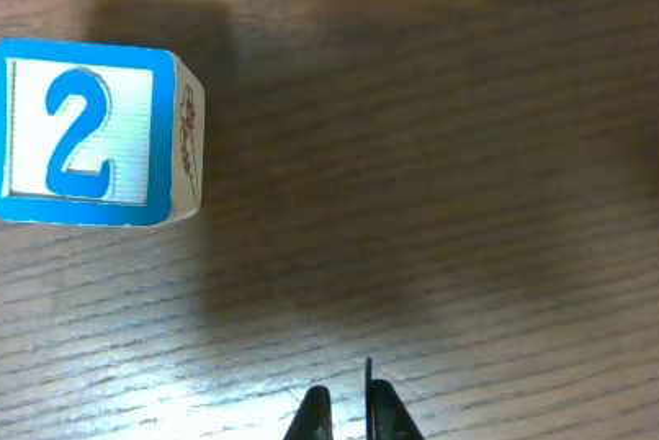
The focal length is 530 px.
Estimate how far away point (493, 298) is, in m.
0.13
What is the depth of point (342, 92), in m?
0.12
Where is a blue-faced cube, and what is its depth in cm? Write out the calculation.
Position in the image: (98, 103)
Edge pixels: (92, 225), (101, 44)
Size in the image = √((101 − 92)² + (225 − 44)²) = 181 px
Actual size ≈ 3.0 cm
Distance = focal length × actual size / size in the image = 530 × 3.0 / 181 = 8.8 cm
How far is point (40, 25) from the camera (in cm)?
11.3
